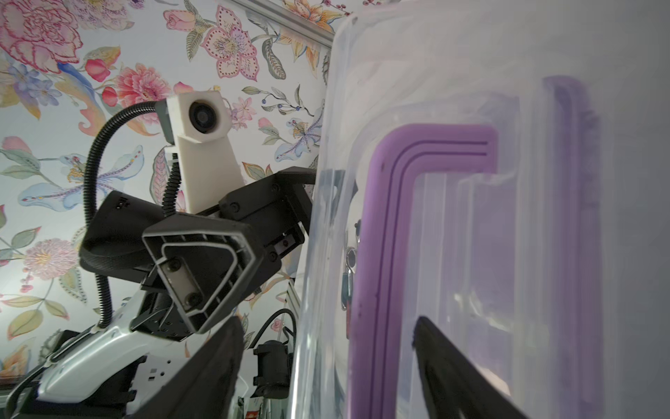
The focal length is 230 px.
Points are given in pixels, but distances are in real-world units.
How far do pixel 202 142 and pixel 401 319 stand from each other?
0.546ft

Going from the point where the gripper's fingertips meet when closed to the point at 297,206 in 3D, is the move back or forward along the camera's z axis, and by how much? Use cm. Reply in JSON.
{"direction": "forward", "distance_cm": 11.2}

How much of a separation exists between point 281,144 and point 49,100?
1.752 ft

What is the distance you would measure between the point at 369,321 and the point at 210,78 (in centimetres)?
74.0

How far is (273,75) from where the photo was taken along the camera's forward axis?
2.310 feet

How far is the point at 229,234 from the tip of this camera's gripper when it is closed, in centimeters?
5.6

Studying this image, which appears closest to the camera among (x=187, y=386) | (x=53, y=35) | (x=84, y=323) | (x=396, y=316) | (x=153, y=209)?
(x=187, y=386)

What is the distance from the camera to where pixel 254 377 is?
45.3cm

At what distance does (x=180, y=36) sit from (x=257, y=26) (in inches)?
7.95

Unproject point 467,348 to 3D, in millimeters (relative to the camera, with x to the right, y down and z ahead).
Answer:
(85, 85, 141)

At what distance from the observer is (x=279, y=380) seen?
458 millimetres

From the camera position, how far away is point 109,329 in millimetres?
271

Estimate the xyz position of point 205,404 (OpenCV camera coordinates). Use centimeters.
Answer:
(-3.6, 5.7, 6.9)

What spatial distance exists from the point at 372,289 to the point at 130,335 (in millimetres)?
308

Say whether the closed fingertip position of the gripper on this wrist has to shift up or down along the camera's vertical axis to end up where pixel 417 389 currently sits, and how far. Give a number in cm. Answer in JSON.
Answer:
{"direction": "down", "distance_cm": 6.0}

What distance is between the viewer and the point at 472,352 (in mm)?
139

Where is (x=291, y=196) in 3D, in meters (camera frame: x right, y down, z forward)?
(-0.030, -0.002, 0.206)

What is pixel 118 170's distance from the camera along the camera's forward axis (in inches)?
23.56

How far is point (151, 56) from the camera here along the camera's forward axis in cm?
59.1

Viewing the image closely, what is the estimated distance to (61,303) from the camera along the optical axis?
0.593 metres

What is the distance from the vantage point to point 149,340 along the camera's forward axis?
259mm

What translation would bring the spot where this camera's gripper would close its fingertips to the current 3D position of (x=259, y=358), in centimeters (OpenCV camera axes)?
(-13.1, 24.9, 37.4)

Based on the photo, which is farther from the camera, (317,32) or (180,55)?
(317,32)

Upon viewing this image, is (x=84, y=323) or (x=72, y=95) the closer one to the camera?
(x=72, y=95)

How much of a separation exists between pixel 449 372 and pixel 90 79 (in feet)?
2.711

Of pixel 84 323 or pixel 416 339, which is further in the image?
pixel 84 323

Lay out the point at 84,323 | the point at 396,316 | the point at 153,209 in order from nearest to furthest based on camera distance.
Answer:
the point at 396,316 → the point at 153,209 → the point at 84,323
